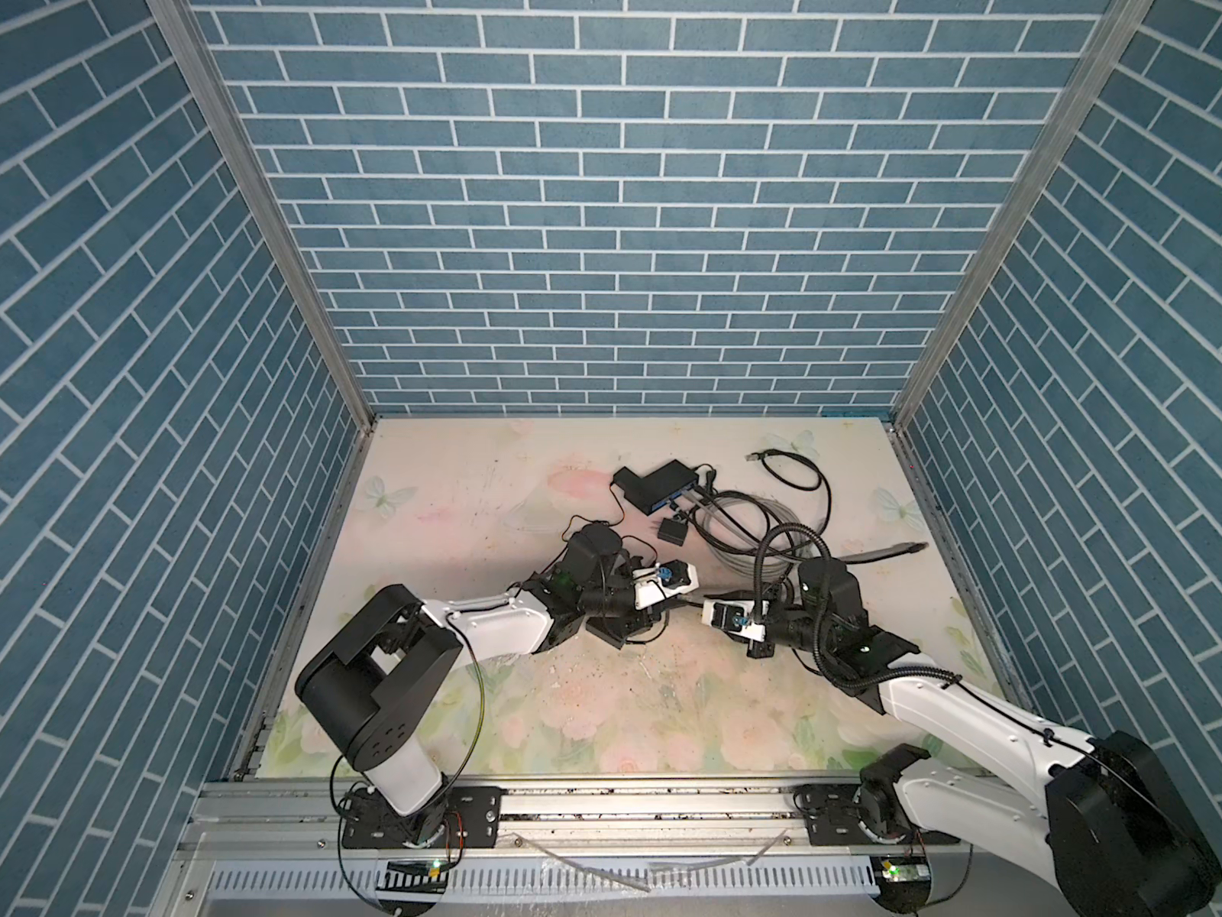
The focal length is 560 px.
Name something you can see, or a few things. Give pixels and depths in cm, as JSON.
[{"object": "small black power adapter", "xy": [672, 530], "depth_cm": 103.7}]
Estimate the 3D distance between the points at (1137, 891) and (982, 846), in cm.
14.9
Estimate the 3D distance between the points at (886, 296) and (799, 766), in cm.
82.5
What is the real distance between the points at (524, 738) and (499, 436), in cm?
61.8
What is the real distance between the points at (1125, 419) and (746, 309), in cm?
58.5
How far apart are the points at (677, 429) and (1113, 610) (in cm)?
76.0
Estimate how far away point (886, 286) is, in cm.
103.7
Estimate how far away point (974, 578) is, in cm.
104.4
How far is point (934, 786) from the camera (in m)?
0.610
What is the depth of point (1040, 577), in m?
0.872
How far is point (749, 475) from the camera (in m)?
1.146
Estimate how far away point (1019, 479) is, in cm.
92.3
